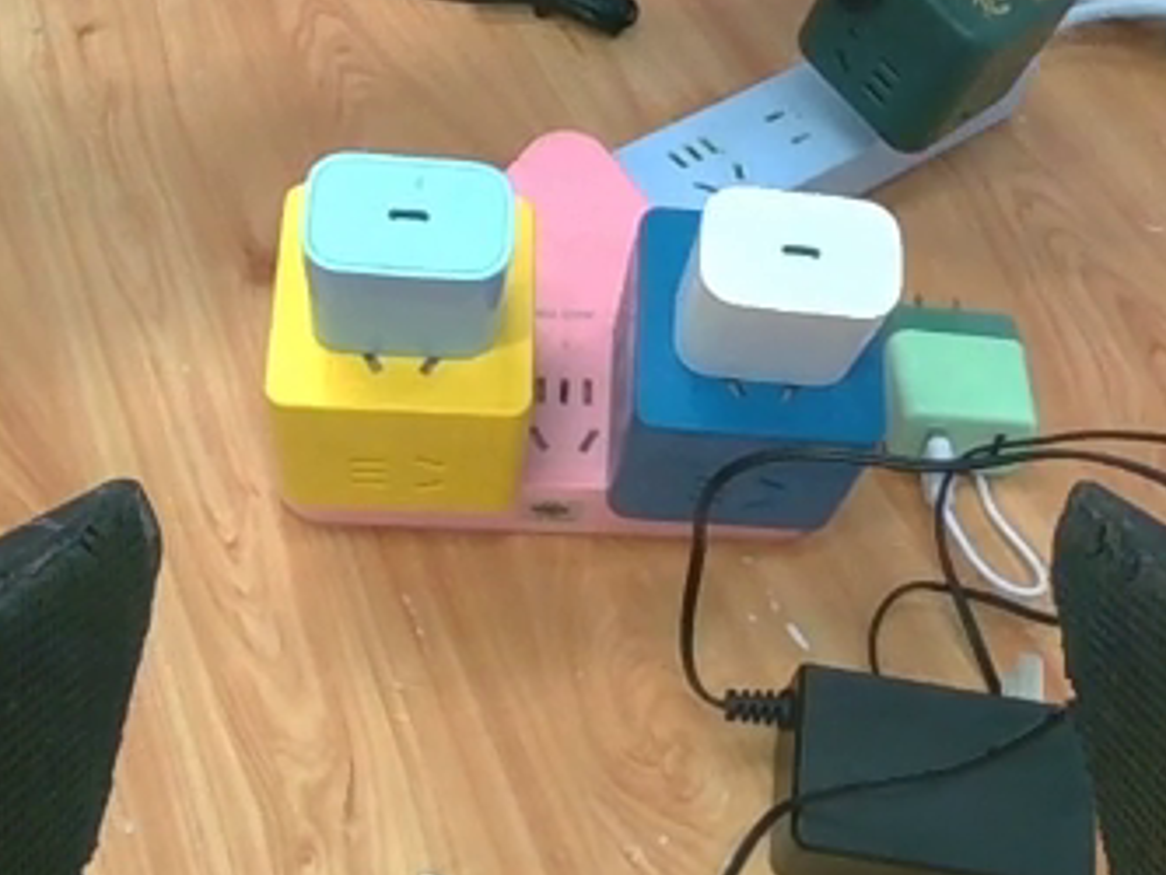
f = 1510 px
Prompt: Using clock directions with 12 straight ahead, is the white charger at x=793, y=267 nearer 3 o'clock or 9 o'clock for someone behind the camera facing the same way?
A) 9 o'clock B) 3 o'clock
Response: B

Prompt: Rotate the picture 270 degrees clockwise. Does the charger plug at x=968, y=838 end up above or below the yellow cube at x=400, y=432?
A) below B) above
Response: B

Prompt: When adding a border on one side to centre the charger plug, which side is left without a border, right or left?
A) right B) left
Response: B

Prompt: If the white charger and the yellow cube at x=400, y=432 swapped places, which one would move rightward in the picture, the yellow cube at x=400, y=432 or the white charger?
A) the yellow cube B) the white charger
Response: A

